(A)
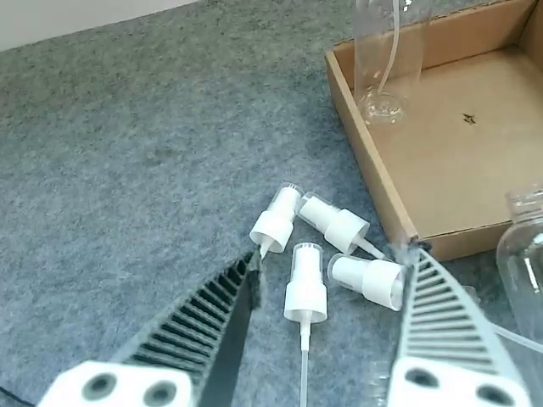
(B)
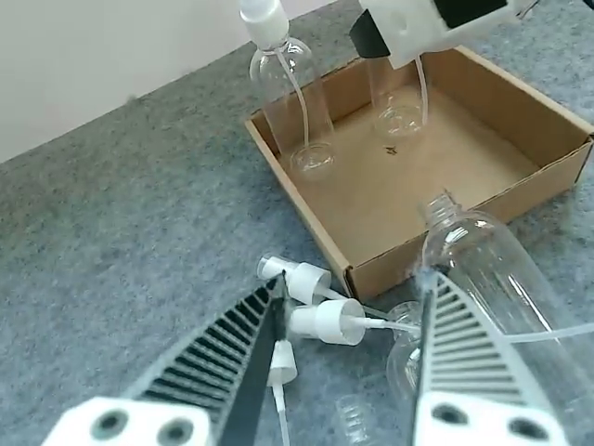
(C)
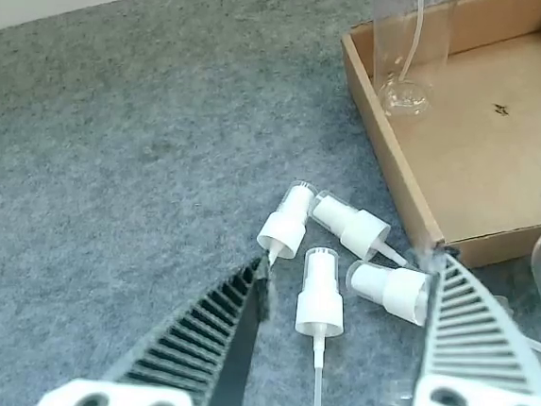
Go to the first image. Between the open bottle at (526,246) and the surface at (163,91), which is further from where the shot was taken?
the surface at (163,91)
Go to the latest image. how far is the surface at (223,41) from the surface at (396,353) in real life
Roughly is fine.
27 cm
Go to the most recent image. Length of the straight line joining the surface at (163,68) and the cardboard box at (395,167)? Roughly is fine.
22 cm
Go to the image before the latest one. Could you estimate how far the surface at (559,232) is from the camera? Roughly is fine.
23 cm
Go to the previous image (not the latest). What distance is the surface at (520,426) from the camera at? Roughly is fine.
7 cm
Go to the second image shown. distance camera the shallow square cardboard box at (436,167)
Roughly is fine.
28 cm
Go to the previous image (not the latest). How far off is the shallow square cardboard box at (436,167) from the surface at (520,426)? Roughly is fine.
23 cm
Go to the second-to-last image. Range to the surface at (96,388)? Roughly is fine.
25 cm
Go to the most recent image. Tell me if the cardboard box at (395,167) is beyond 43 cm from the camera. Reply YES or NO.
NO
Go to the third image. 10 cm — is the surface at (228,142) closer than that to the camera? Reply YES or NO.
NO
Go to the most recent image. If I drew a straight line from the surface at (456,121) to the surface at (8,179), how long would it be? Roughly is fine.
31 cm
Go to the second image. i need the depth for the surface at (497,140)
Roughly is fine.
28 cm
